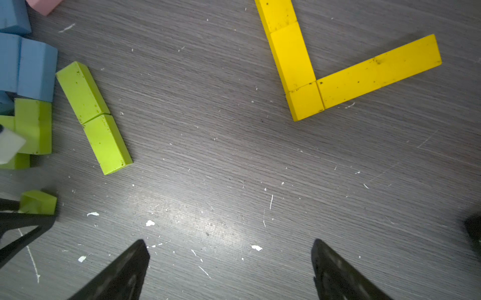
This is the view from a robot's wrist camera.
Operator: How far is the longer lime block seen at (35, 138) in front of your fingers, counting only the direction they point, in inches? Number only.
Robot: 4.6
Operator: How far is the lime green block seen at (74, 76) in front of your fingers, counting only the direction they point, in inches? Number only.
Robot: 5.6
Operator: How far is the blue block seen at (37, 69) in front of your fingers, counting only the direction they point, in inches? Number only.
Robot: 5.9
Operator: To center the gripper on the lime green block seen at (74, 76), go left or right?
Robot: left
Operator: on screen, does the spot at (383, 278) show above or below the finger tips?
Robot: Below
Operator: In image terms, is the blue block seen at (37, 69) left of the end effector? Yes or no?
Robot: Yes
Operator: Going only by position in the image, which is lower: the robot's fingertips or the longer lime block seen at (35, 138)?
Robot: The robot's fingertips
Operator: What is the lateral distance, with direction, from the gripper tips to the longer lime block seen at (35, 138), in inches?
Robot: left 9.2
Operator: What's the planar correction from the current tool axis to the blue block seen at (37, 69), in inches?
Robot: left 9.0 / up 3.2
